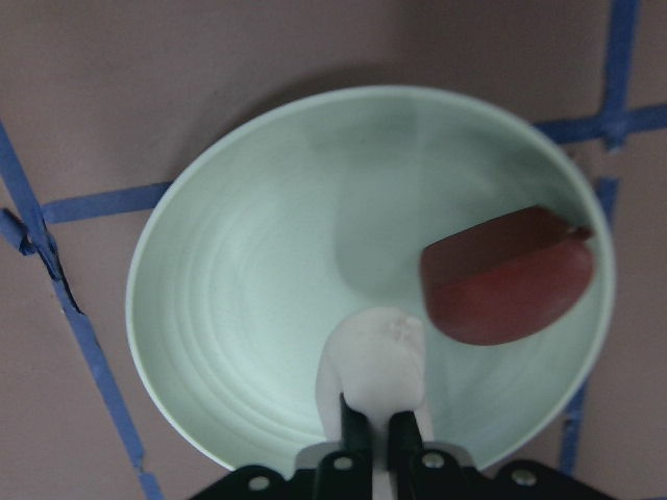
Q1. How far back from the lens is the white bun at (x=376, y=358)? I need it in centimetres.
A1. approx. 15.4 cm

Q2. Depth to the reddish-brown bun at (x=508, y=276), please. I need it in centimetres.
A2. approx. 17.1 cm

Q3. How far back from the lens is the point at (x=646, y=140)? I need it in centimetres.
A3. approx. 19.2 cm

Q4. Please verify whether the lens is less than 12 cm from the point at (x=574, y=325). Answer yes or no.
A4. no

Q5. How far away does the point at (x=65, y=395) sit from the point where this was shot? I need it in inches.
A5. approx. 9.6 in

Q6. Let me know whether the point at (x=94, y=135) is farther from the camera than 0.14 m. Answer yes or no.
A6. yes

